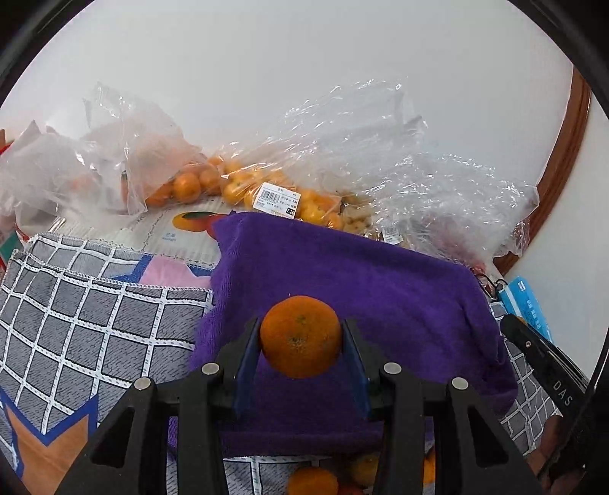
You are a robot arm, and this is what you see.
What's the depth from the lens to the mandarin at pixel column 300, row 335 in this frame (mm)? 101 mm.
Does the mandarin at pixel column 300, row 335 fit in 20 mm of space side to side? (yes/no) No.
